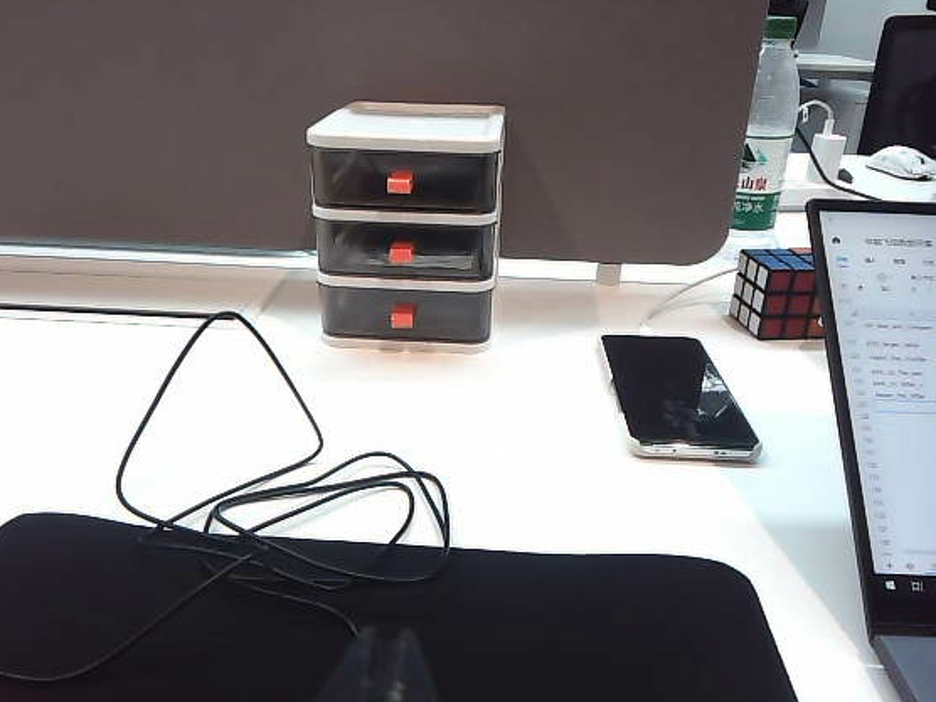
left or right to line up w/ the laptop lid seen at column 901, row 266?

Right, judging by the image.

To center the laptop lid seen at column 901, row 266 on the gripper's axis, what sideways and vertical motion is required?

Go 8.6 inches right and 2.9 inches down.

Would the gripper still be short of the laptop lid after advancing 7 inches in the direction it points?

yes

